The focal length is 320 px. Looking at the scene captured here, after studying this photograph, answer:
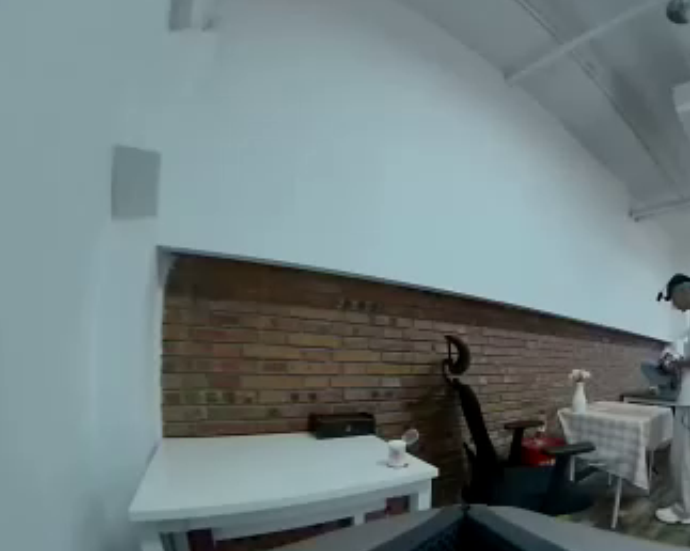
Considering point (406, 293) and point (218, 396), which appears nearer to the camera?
point (218, 396)

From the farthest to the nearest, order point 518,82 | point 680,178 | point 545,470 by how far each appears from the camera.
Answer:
point 680,178 > point 518,82 > point 545,470

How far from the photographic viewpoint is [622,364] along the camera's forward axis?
2361 mm

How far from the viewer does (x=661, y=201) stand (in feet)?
8.077

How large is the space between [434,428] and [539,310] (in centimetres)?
100.4

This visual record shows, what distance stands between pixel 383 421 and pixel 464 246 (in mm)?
973

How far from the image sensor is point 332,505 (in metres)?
0.706

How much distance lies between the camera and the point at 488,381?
1.673 m

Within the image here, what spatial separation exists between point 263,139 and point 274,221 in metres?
0.331

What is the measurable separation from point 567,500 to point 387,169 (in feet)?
5.552

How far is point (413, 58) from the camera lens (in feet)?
5.563

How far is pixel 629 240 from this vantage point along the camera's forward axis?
2485 millimetres

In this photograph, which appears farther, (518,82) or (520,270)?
(518,82)

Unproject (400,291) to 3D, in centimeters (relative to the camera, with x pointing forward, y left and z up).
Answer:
(158.2, -26.6, -7.4)

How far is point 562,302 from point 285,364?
181.4 centimetres

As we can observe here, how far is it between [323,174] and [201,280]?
62.6 centimetres

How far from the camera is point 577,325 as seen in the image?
2.111 metres

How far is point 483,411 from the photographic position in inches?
63.94

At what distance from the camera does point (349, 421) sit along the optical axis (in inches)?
47.79

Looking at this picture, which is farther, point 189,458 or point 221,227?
point 221,227

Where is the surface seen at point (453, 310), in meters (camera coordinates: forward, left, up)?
(1.679, -0.580, -0.181)

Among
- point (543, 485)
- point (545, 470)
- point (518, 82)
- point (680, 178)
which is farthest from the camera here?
point (680, 178)

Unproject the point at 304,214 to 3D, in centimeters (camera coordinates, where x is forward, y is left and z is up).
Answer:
(132.9, 15.9, 23.6)
